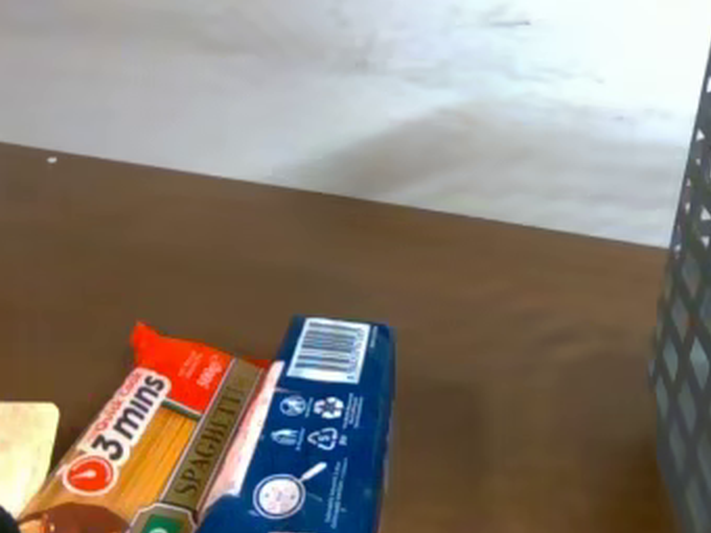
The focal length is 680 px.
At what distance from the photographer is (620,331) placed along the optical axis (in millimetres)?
459

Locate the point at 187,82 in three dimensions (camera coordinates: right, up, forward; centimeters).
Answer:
(-15.3, 16.8, 64.0)

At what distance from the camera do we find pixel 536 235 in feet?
1.94

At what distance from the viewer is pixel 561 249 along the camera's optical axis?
1.865 ft

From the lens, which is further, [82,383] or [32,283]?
[32,283]

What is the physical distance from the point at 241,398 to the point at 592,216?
0.39m

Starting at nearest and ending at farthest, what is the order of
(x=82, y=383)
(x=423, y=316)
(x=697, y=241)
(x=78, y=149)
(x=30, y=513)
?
1. (x=30, y=513)
2. (x=697, y=241)
3. (x=82, y=383)
4. (x=423, y=316)
5. (x=78, y=149)

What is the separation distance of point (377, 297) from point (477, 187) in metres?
0.18

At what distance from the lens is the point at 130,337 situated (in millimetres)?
427

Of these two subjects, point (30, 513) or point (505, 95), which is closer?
point (30, 513)

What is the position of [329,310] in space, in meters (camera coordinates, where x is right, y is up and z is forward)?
(-0.017, -0.030, 0.466)

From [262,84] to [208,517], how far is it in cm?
46.7

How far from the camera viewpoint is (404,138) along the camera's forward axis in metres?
0.61

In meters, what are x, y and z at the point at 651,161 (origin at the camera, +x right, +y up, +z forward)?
(0.249, 0.088, 0.564)

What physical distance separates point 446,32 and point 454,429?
0.34m

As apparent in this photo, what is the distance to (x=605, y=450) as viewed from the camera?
1.160ft

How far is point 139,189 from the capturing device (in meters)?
0.63

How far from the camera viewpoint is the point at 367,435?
0.26 m

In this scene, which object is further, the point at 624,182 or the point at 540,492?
the point at 624,182

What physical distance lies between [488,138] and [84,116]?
39.2cm

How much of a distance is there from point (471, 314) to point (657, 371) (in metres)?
0.14

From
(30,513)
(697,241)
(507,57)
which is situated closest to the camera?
(30,513)

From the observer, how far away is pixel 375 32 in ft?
1.90
